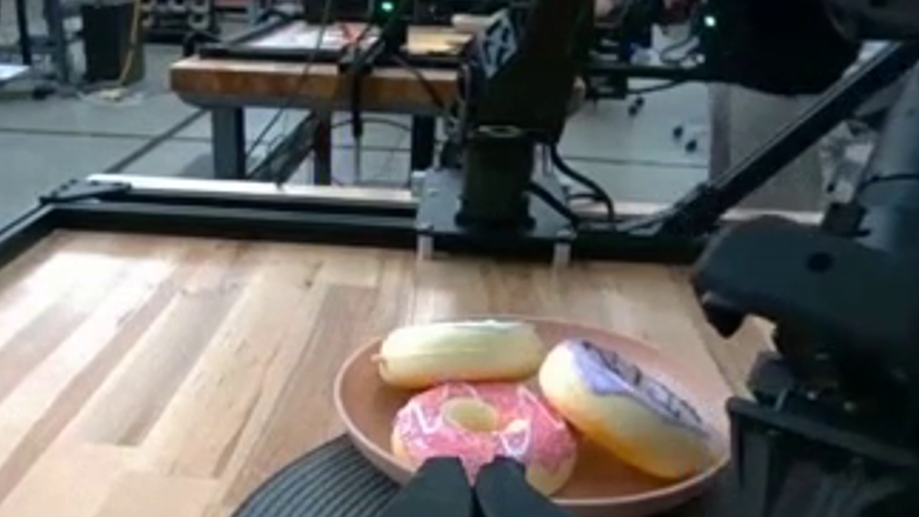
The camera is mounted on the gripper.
In Hebrew reading order, which of the purple iced donut at [635, 407] or the pink iced donut at [472, 429] would be read first?
The purple iced donut
Counting the purple iced donut at [635, 407] and the pale white-iced donut at [458, 352], how many lie further right in the image than the pale white-iced donut at [458, 352]: one or none?
One
